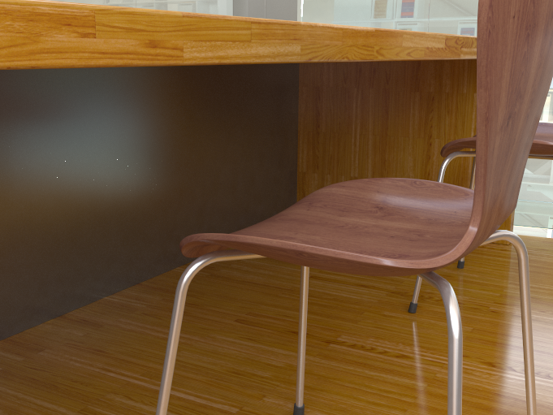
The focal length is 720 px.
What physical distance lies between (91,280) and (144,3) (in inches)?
300

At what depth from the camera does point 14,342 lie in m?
1.43

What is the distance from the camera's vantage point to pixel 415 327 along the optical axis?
1.55 metres

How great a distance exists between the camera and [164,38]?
0.65 m

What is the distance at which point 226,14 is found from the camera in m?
8.19

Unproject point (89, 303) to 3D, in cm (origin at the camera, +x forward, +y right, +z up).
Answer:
(166, -44, -22)

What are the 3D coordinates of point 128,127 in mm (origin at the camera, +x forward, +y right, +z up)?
(1720, -355, 191)

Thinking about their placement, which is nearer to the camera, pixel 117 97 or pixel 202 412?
pixel 202 412

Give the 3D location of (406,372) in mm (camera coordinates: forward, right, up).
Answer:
(1327, 238, -303)

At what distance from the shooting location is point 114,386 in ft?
4.09

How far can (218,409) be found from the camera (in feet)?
3.85

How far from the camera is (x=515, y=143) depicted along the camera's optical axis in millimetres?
696

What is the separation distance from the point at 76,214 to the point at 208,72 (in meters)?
0.61

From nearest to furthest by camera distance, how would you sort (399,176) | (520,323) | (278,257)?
(278,257) < (520,323) < (399,176)

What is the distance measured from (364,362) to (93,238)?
692 millimetres

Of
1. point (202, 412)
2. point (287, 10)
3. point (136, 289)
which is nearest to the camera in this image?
point (202, 412)

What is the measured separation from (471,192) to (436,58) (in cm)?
52

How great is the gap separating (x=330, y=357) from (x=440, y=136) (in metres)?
1.10

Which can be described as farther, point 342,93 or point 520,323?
point 342,93

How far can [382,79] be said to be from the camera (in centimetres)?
233

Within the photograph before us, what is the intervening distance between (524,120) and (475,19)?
170cm

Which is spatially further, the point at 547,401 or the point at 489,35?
the point at 547,401

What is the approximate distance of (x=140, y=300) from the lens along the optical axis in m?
1.69
